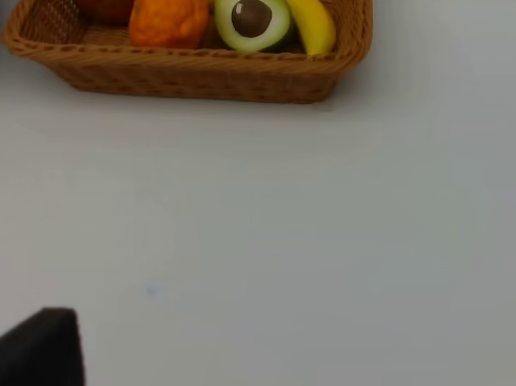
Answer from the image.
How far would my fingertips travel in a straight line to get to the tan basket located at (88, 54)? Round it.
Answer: 17 in
